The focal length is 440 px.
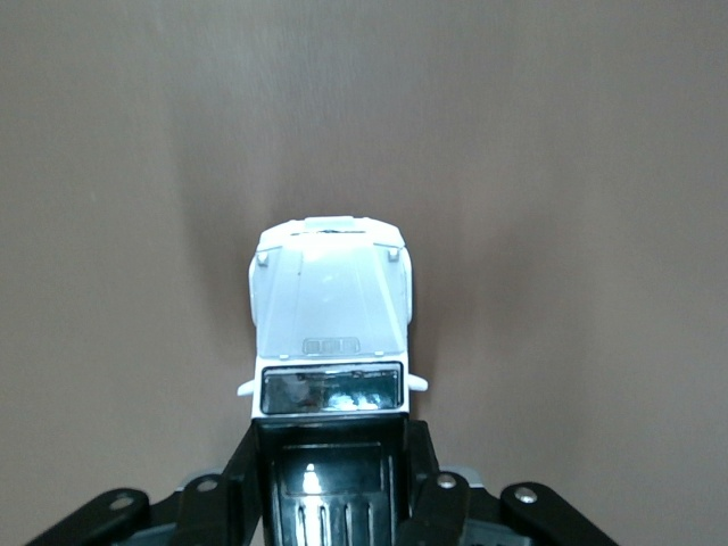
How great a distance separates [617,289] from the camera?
16.0 centimetres

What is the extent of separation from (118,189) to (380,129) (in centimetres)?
9.1

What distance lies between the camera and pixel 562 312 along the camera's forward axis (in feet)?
0.530

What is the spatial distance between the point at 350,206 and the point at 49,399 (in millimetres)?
134

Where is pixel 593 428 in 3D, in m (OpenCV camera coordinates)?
(0.088, 0.059, 0.171)

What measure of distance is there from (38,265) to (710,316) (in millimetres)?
245

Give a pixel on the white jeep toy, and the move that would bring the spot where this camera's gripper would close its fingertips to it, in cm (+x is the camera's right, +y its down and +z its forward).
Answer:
(331, 330), offset (0.0, -4.7, -3.4)

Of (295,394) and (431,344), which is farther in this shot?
(431,344)

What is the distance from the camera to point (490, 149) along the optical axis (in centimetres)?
14.9

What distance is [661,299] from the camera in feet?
0.529

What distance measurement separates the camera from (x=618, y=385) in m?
0.168

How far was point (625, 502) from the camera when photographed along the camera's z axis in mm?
179

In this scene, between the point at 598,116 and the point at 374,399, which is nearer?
the point at 374,399

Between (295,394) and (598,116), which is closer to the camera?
(295,394)

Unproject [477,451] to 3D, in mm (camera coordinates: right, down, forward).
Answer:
(43, 68, 172)

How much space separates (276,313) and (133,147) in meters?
0.076

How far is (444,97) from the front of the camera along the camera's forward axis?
0.477ft

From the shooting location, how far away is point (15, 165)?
0.147m
